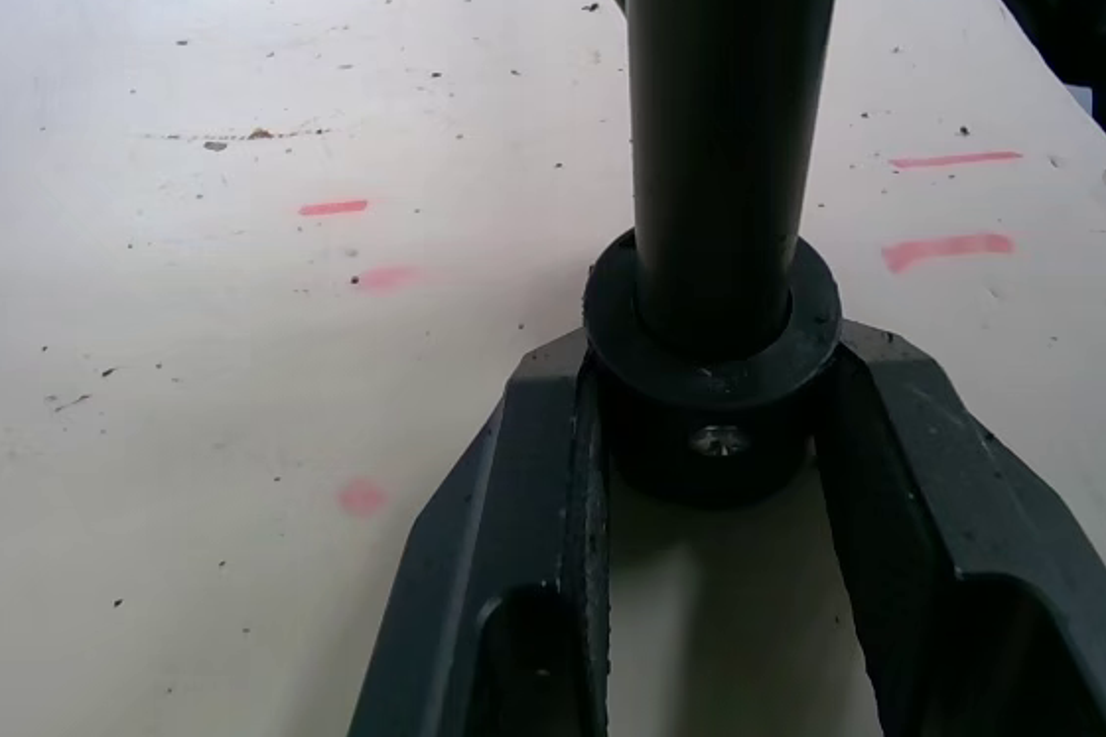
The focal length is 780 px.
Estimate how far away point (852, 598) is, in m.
0.08
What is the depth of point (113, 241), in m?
0.12
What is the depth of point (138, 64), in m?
0.15
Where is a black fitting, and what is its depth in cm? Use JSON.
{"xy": [710, 434], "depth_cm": 8.0}
